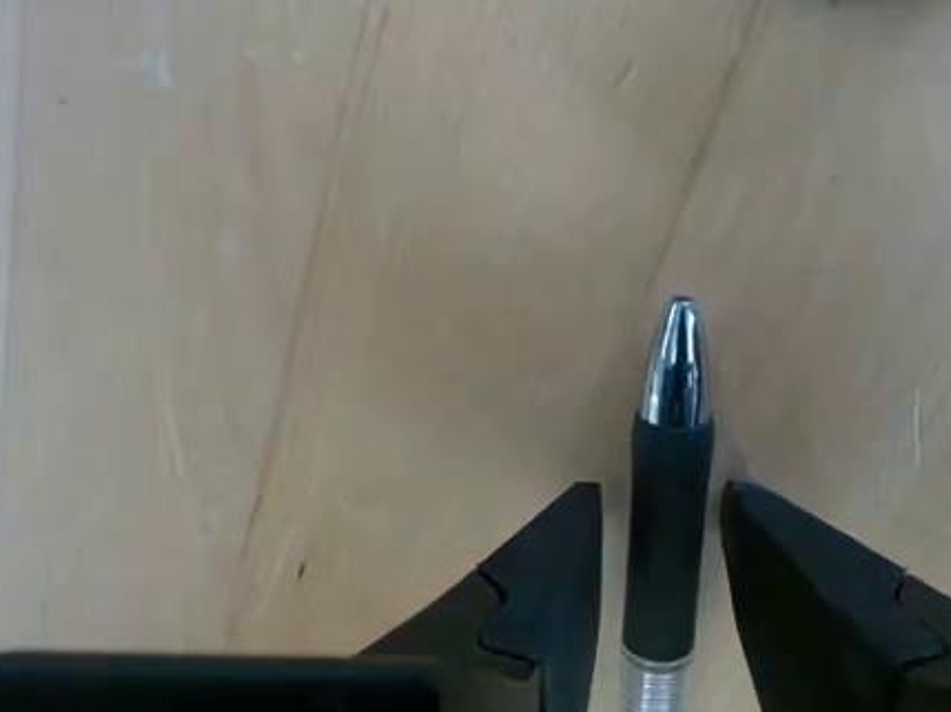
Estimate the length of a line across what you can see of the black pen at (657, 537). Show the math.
True span ~ 1.0 cm
Opposite edges: (630, 536), (700, 540)
Span in the image = sqrt((700 - 630)**2 + (540 - 536)**2) = 70 px
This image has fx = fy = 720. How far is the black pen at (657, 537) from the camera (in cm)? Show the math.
Distance from the camera = focal length * true span / span in the image = 720 * 1.0 / 70 = 10.3 cm
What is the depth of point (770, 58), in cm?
9.3
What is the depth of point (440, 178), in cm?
10.2
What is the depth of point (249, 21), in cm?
9.8
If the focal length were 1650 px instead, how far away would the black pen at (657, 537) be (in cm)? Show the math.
Distance from the camera = focal length * true span / span in the image = 1650 * 1.0 / 70 = 23.6 cm
